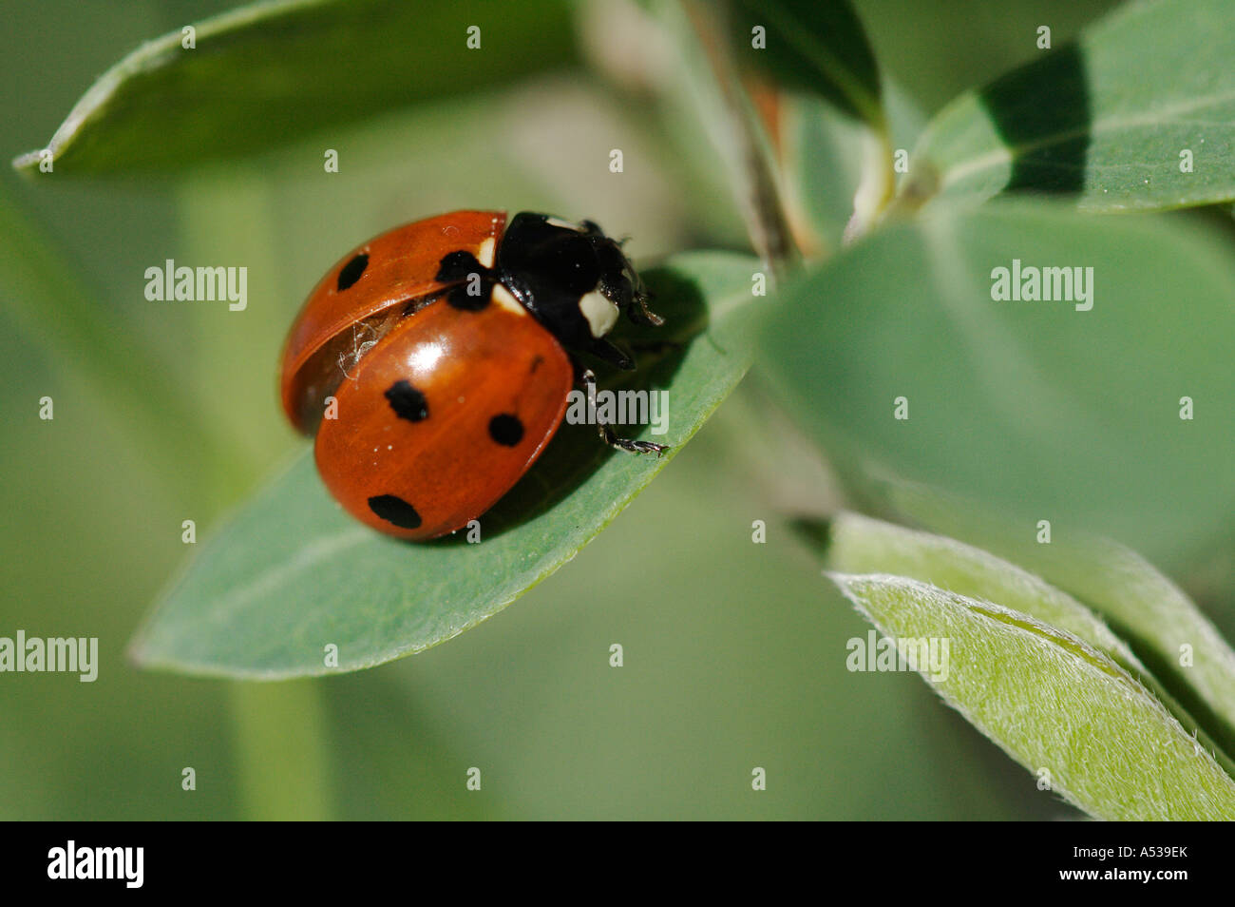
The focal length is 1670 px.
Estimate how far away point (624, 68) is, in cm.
3.5
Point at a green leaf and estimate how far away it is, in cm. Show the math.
Location: (453, 578)
Endpoints: (142, 663), (745, 351)
Size in pixels = √((745 − 142)² + (663 − 351)²) = 679 px
Actual size ≈ 1.1 cm
Depth = focal length × actual size ÷ size in pixels = 1670 × 1.1 ÷ 679 = 2.7 cm
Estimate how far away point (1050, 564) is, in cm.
2.6
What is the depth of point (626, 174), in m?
0.038
